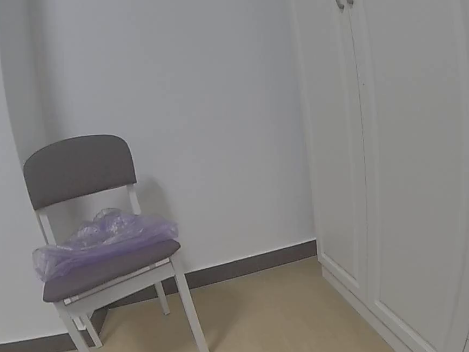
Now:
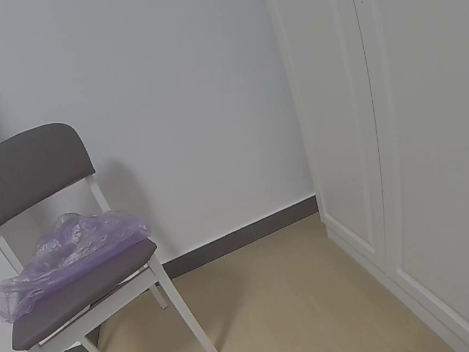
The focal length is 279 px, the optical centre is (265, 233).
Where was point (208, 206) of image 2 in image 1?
[222, 232]
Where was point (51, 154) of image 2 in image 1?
[103, 158]
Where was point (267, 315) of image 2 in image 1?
[258, 331]
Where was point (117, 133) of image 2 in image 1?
[159, 156]
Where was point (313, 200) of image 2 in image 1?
[313, 244]
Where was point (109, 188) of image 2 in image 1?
[145, 199]
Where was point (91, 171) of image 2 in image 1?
[133, 181]
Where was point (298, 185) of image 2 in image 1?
[302, 229]
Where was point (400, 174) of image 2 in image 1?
[381, 217]
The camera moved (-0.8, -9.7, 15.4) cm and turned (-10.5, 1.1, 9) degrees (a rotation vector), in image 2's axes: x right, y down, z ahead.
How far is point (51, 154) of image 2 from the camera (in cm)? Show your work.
In image 1: (103, 158)
Lens distortion: too large to triangulate
Estimated depth ≈ 68.5 cm
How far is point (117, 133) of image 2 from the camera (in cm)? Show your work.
In image 1: (159, 156)
Lens distortion: too large to triangulate
Estimated depth ≈ 90.8 cm
